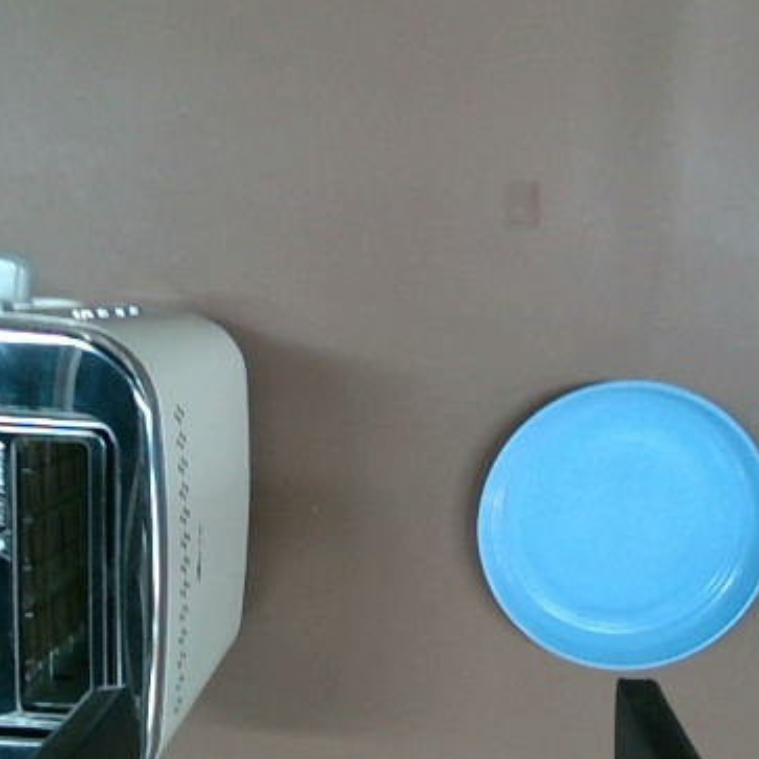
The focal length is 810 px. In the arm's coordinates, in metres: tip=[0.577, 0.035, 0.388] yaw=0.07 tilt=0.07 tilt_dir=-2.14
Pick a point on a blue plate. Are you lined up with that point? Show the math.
Blue plate: pixel (626, 521)
Going straight down, the gripper lands at: (441, 403)
Offset right in the image ≈ 0.125 m
Offset up in the image ≈ -0.083 m
Image right, in the arm's axes = (cos(yaw), sin(yaw)) = (cos(0.07), sin(0.07)) = (0.998, 0.070)
Image up, in the arm's axes = (-sin(yaw), cos(yaw)) = (-0.070, 0.998)
Move = offset right × image right + offset up × image up = 0.125 × (0.998, 0.070) + (-0.083) × (-0.070, 0.998) = (0.131, -0.074) m
Goal = tip + move = (0.577, 0.035) + (0.131, -0.074) = (0.708, -0.039) m
Length of the move = √(0.131² + (-0.074)²) = 0.150 m
Lined up (within 0.02 m)? 0.150 ≥ 0.02, so no
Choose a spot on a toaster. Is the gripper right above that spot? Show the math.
Toaster: pixel (51, 534)
Going straight down, the gripper lands at: (441, 403)
Offset right in the image ≈ -0.201 m
Offset up in the image ≈ -0.043 m
Image right, in the arm's axes = (cos(yaw), sin(yaw)) = (cos(0.07), sin(0.07)) = (0.998, 0.070)
Image up, in the arm's axes = (-sin(yaw), cos(yaw)) = (-0.070, 0.998)
Move = offset right × image right + offset up × image up = -0.201 × (0.998, 0.070) + (-0.043) × (-0.070, 0.998) = (-0.198, -0.057) m
Goal = tip + move = (0.577, 0.035) + (-0.198, -0.057) = (0.379, -0.022) m
Length of the move = √((-0.198)² + (-0.057)²) = 0.206 m
Lined up (within 0.02 m)? 0.206 ≥ 0.02, so no
